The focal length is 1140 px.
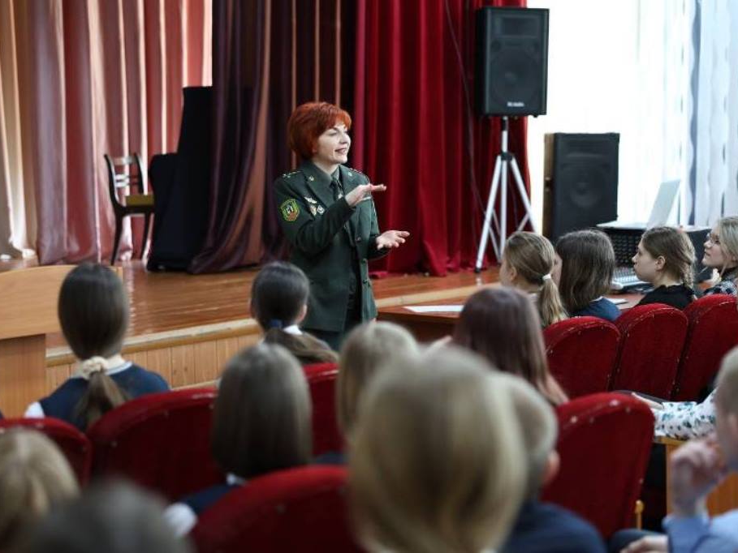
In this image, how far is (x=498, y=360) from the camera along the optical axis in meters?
2.22

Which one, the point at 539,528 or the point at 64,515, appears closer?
the point at 64,515

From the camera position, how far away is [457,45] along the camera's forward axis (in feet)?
25.5

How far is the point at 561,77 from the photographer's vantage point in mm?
8995

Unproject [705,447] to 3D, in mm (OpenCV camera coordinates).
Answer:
(506, 258, 1723)

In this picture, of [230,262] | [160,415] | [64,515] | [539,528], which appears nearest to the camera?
[64,515]

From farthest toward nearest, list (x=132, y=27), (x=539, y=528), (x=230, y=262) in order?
(x=132, y=27)
(x=230, y=262)
(x=539, y=528)

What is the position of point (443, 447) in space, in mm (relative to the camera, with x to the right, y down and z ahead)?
(74, 169, 1124)

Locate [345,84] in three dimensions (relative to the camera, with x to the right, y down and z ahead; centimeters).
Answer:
(-15, -126, 748)

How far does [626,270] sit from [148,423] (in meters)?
4.13

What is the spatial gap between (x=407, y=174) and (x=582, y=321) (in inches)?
176

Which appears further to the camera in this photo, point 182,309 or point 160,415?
point 182,309

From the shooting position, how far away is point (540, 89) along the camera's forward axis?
7.67 meters

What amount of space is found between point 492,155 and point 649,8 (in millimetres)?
1809

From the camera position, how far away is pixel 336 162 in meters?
4.00

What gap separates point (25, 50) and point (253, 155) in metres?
2.28

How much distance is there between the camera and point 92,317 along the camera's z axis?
2400 millimetres

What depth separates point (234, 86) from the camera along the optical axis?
283 inches

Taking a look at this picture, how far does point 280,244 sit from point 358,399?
568cm

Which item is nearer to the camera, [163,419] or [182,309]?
[163,419]

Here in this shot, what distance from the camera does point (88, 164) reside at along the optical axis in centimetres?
858

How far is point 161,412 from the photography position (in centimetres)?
211

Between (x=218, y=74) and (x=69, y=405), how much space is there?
4.97 m
